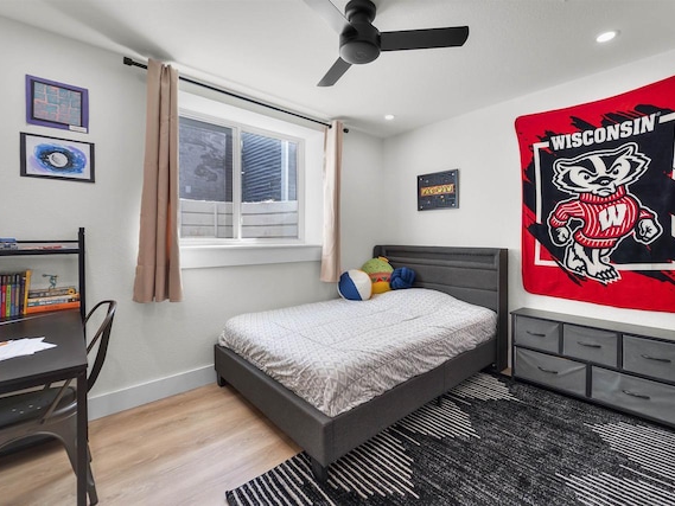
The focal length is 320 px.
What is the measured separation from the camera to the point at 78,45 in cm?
218

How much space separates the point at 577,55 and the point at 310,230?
269 centimetres

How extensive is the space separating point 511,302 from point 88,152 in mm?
3572

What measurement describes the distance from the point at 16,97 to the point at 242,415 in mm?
2428

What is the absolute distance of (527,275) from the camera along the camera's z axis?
2.84 meters

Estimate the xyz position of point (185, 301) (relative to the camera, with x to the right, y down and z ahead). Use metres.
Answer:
(-1.21, 0.39, 2.63)

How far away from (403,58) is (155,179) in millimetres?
1940

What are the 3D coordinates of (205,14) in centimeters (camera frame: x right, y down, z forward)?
(-75, -136, 187)

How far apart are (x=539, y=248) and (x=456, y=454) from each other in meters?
1.87

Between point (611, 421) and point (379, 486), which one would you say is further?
point (611, 421)

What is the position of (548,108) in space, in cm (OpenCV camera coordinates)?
(181, -124, 271)

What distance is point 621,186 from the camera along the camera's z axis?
2.33 metres

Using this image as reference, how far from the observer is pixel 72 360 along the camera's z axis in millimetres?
1209

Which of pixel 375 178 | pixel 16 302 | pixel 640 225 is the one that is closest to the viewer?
pixel 16 302

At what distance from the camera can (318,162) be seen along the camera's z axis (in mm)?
3551

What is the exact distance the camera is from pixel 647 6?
1715 mm

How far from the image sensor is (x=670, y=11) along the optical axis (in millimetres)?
1749

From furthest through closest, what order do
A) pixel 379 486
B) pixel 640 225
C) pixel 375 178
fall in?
pixel 375 178
pixel 640 225
pixel 379 486

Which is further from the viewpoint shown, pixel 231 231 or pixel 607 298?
pixel 231 231

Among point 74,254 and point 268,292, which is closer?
point 74,254

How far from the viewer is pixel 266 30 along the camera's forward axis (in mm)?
1986

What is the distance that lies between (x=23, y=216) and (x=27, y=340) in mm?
1008

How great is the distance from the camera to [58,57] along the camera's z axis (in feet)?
6.93
